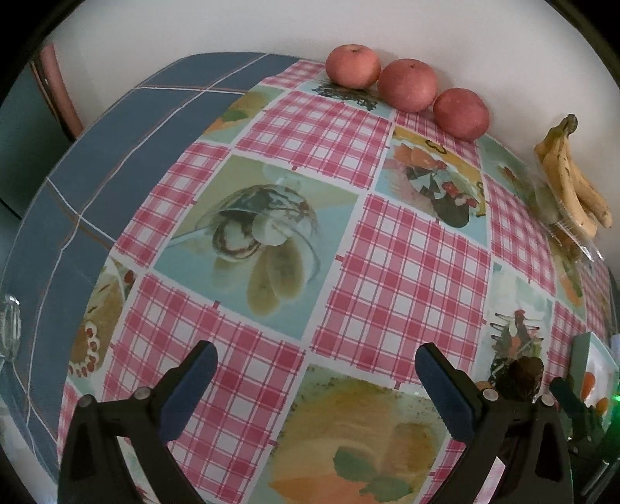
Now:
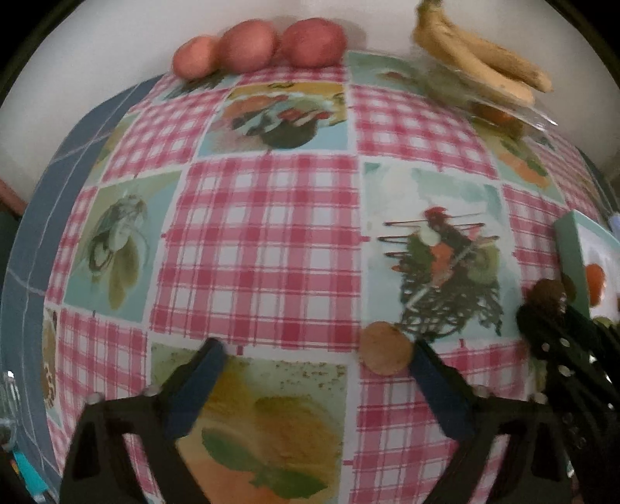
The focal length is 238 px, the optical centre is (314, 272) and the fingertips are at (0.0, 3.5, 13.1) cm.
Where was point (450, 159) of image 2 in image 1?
[535, 274]
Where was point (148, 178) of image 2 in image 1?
[315, 181]
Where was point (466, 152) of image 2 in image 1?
[544, 270]
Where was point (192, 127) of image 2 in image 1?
[364, 150]
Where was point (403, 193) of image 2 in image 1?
[508, 294]
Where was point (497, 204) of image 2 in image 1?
[549, 315]
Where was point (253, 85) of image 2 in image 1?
[412, 133]
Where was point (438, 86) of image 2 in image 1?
[541, 206]
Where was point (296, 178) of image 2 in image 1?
[454, 256]
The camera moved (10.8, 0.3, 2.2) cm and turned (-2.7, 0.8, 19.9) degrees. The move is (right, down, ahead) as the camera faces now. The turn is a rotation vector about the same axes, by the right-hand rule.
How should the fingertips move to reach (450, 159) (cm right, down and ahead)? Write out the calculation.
In image 1: (535, 274)
Lens distortion: too large to triangulate
Depth by eye ≈ 14.7 cm
Right of the camera ≈ 10.5 cm
Down from the camera ≈ -8.8 cm
From the fingertips = (right, down, depth) − fingertips = (10.5, -8.8, 14.7) − (0.0, 3.5, 13.1) = (10.5, -12.3, 1.6) cm
Would closing now pinch that exact spot? no
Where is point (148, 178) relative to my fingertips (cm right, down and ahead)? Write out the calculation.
In image 1: (315, 181)
Lens distortion: too large to triangulate
Depth by eye ≈ 14.9 cm
Right of the camera ≈ -13.5 cm
Down from the camera ≈ -7.7 cm
From the fingertips = (right, down, depth) − fingertips = (-13.5, -7.7, 14.9) − (0.0, 3.5, 13.1) = (-13.5, -11.2, 1.8) cm
Would closing now pinch that exact spot? no
